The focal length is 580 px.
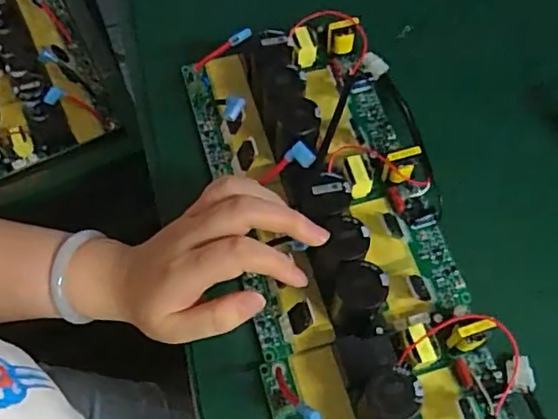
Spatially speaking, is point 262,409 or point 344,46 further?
point 344,46

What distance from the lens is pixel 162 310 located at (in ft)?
1.117

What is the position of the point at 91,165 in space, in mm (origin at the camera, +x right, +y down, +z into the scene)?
(-185, -43, 576)

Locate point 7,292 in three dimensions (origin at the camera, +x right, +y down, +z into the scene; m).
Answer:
(-0.178, 0.055, 0.380)

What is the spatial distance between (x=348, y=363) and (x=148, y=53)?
30.0 cm

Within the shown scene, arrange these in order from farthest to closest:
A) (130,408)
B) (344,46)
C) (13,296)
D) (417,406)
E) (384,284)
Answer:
1. (130,408)
2. (344,46)
3. (13,296)
4. (384,284)
5. (417,406)

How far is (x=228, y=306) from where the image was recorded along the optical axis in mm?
331

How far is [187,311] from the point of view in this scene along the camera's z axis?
1.115ft

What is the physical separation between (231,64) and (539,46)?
25.5 centimetres

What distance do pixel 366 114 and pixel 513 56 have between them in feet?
0.475

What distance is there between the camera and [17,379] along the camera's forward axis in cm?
26.3

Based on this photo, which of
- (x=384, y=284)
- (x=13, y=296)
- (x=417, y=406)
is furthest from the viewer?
(x=13, y=296)

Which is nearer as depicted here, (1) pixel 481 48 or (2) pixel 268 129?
(2) pixel 268 129

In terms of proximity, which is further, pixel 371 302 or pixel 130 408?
pixel 130 408

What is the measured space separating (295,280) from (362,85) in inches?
7.47

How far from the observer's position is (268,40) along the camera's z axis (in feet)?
1.331

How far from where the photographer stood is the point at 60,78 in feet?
1.978

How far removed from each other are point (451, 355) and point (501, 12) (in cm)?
30.7

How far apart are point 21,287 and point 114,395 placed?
0.185 metres

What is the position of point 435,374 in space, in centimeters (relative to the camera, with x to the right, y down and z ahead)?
(9.5, 10.0, 34.7)

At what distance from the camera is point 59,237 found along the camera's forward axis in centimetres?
39.5

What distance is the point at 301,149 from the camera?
37.0 centimetres

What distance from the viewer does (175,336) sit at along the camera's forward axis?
0.348 metres
